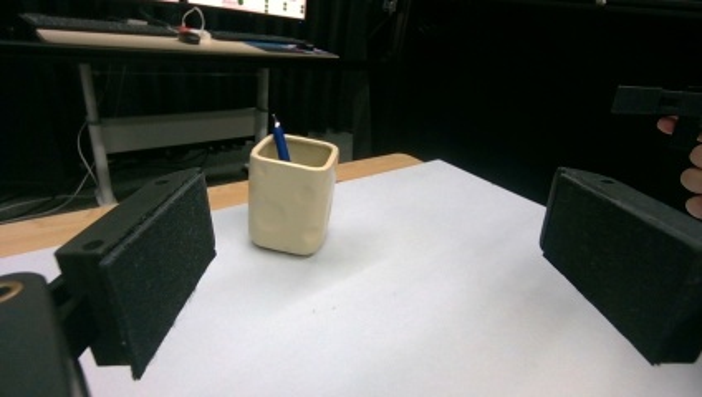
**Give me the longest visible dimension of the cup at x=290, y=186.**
approximately 129 mm

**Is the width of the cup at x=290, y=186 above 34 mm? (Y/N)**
Y

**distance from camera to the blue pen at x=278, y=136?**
approximately 392 mm

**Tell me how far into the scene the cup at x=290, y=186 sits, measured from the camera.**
approximately 347 mm

